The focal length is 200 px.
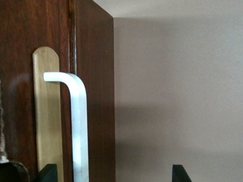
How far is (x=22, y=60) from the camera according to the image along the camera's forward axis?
0.14m

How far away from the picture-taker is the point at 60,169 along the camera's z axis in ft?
0.56

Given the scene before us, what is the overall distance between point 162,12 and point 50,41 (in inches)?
6.80

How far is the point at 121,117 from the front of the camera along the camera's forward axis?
302 millimetres

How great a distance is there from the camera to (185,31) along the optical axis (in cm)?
26.6

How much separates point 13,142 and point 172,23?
237 millimetres

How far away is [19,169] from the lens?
136 millimetres

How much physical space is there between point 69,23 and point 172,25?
14.5cm

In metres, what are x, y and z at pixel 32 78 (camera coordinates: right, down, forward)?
(-0.066, -0.009, 0.148)

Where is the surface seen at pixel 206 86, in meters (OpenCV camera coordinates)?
(0.114, -0.006, 0.258)

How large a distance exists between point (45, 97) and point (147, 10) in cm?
20.0

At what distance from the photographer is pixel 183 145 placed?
0.27m

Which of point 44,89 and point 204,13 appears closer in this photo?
point 44,89

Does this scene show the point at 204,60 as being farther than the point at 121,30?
No

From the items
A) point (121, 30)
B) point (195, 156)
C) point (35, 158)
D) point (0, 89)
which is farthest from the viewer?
point (121, 30)

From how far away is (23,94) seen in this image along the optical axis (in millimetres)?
140

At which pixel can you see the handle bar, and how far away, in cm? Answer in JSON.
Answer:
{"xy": [80, 149], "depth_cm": 15.0}

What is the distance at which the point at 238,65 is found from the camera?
0.24 metres
